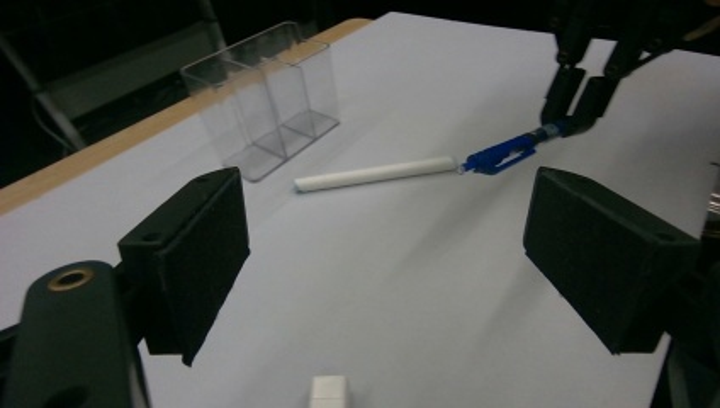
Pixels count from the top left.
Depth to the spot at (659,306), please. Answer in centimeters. 7.2 cm
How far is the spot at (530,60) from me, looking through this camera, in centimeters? 46.9 cm
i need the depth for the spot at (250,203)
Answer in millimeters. 333 mm
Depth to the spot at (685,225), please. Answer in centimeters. 26.2 cm
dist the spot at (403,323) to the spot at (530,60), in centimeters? 40.0 cm
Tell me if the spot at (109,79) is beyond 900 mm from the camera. yes
